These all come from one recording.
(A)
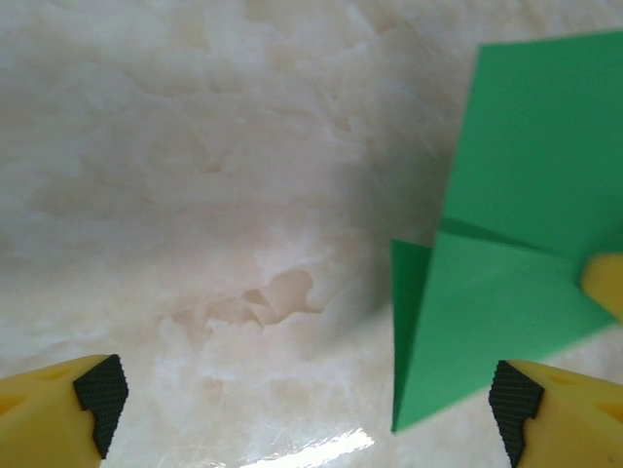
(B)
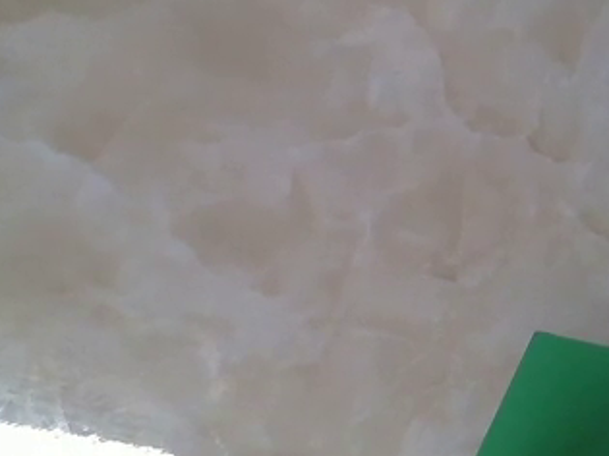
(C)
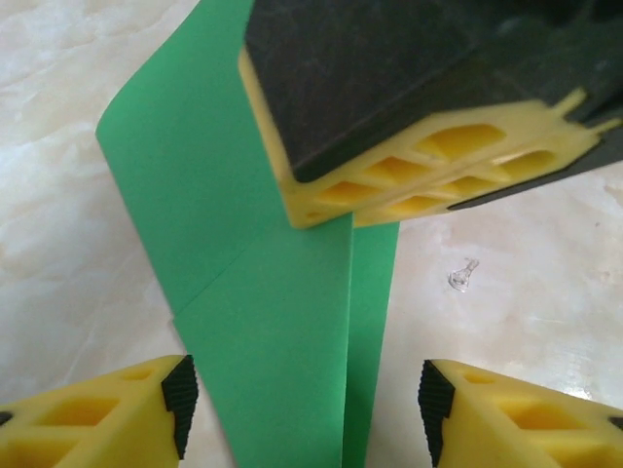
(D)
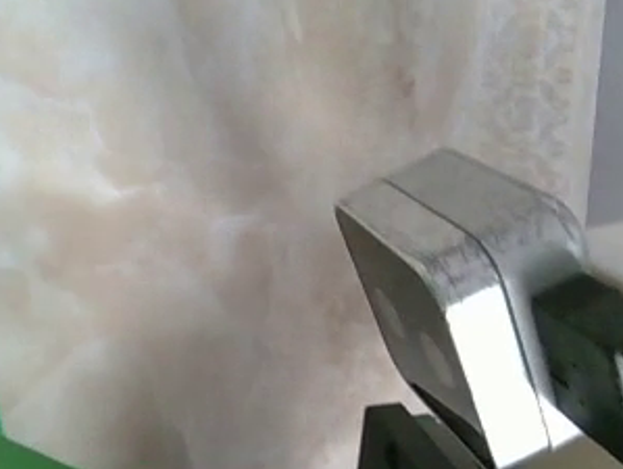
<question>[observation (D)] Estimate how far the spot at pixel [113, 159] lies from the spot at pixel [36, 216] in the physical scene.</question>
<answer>2.3 centimeters</answer>
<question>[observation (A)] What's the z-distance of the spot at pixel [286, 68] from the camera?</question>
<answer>22.3 centimeters</answer>
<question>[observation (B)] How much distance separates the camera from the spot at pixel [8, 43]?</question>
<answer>13.8 centimeters</answer>
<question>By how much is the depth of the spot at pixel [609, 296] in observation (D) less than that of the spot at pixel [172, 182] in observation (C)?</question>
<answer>2.3 centimeters</answer>
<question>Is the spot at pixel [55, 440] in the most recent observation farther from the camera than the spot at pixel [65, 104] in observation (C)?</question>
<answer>no</answer>
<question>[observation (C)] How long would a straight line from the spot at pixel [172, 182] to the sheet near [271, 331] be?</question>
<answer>6.9 centimeters</answer>
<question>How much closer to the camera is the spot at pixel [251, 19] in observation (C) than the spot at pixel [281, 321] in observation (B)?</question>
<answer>12.3 centimeters</answer>
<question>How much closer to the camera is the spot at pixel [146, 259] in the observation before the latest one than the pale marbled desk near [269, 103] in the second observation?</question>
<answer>3.0 centimeters</answer>
